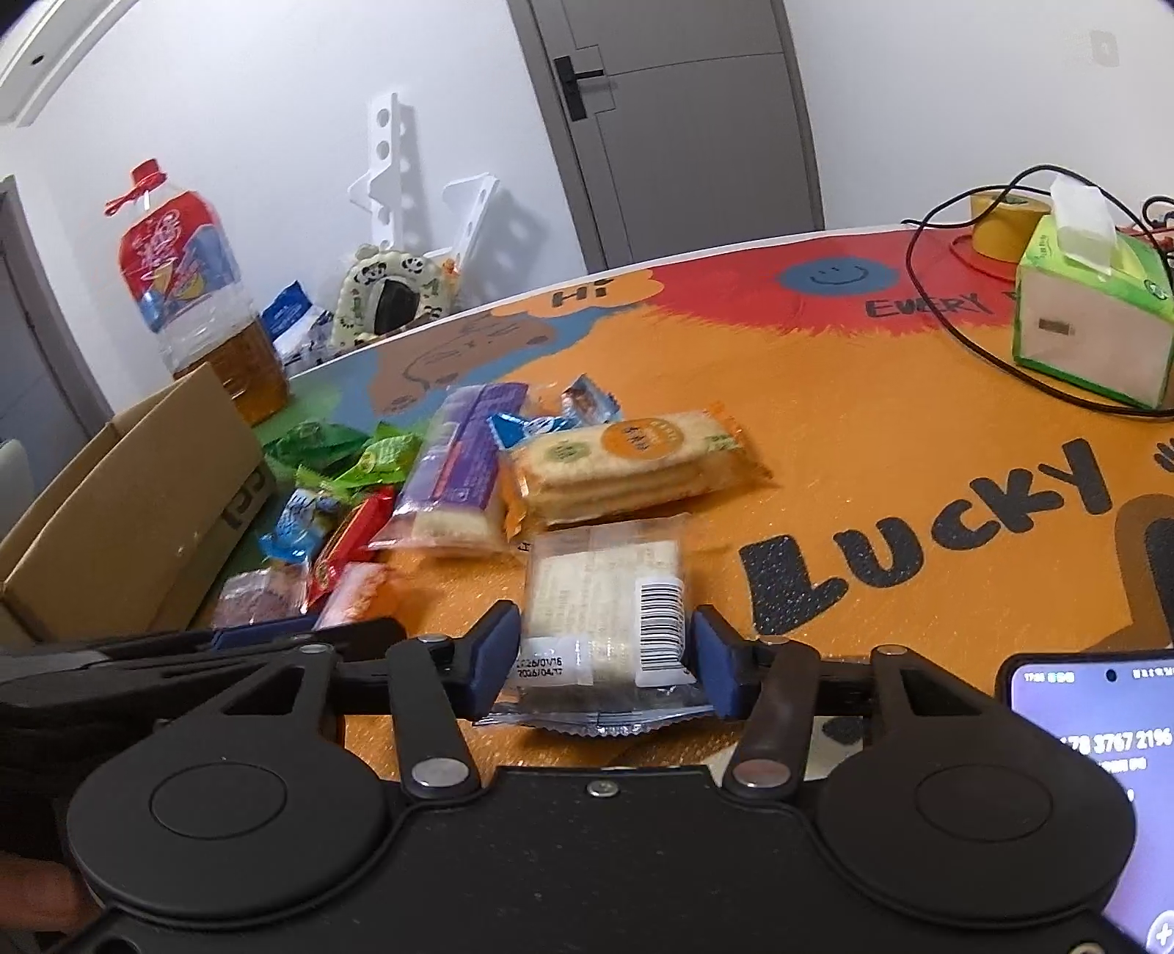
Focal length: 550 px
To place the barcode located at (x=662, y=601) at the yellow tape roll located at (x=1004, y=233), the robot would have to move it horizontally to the right in the image.
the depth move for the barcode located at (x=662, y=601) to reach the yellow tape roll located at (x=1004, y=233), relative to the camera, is farther
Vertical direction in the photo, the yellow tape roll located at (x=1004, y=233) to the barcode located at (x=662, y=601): down.
